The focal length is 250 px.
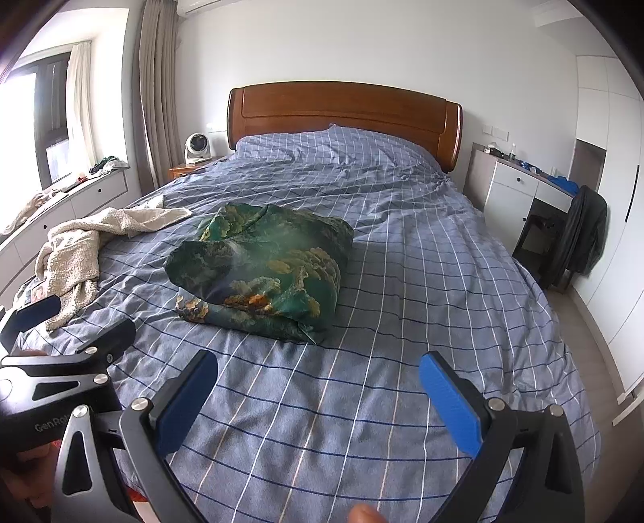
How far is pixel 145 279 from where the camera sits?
17.76 inches

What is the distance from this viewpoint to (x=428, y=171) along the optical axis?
1.283 meters

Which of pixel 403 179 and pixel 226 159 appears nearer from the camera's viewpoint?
pixel 403 179

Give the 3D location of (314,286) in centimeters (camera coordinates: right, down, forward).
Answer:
(-0.4, 1.0, 34.7)

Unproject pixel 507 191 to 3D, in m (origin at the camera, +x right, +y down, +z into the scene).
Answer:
(1.270, -0.586, 1.221)

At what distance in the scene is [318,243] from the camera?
0.423 meters

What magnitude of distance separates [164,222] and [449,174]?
6.461 ft

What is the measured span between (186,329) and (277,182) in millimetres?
821

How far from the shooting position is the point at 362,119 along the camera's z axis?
1.463 metres

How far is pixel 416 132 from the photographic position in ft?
4.700

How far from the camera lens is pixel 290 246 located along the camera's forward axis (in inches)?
15.38

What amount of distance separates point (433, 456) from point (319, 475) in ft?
0.450

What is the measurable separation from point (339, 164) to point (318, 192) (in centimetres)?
50.2

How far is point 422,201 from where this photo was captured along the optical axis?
922 mm

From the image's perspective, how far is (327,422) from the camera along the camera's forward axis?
263 mm

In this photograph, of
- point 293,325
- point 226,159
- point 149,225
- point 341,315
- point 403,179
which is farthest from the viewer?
point 226,159

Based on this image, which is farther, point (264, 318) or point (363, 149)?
point (363, 149)

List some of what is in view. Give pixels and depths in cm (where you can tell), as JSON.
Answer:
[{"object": "white desk", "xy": [519, 189], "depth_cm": 117.4}, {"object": "dark jacket", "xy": [580, 237]}]
